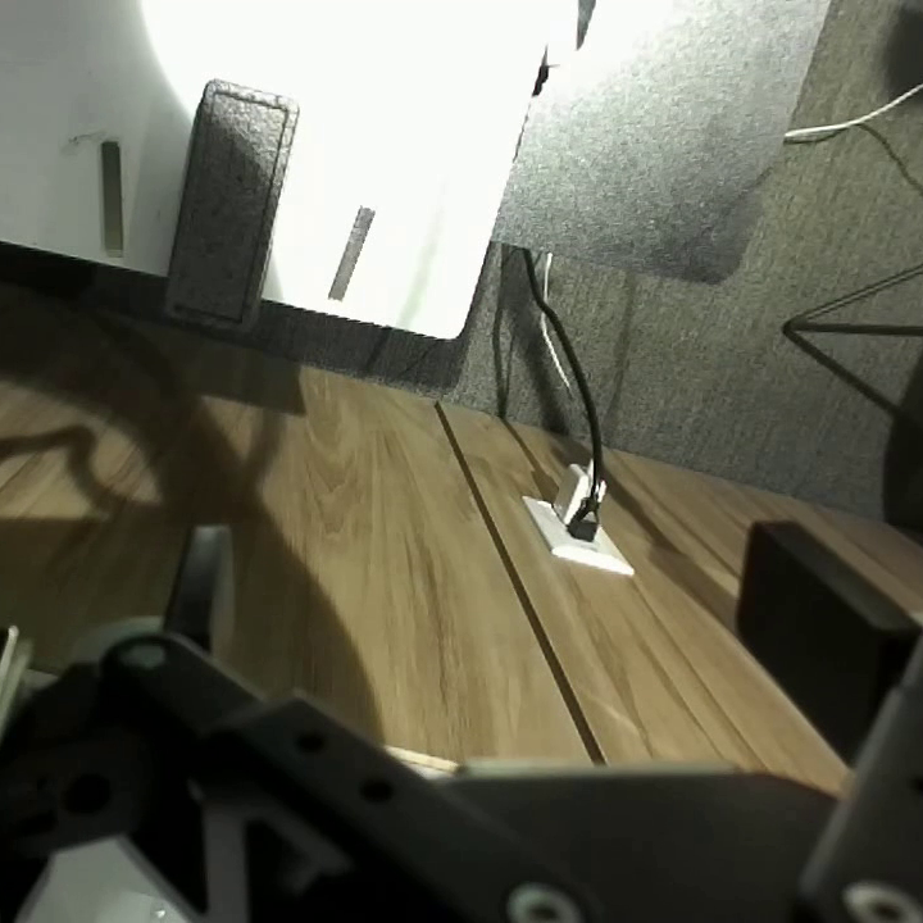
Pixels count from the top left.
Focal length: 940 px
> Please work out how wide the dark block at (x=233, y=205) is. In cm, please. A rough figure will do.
Maybe 5 cm.
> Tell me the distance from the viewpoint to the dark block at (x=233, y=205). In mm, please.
About 480 mm.
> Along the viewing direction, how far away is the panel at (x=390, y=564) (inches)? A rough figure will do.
It's about 30 in away.
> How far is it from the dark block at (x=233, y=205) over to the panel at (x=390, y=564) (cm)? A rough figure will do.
The distance is about 36 cm.
